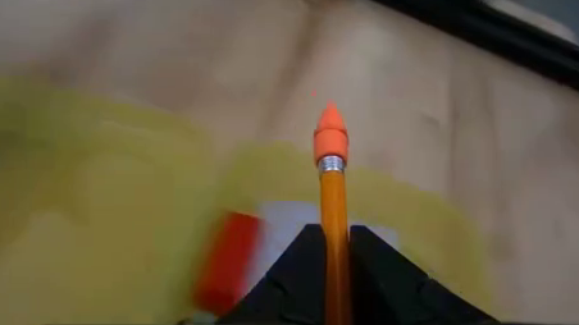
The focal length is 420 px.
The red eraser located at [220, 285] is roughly 19 millimetres across.
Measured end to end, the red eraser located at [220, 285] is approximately 50 millimetres.
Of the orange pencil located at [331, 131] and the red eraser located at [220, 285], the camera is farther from the red eraser.
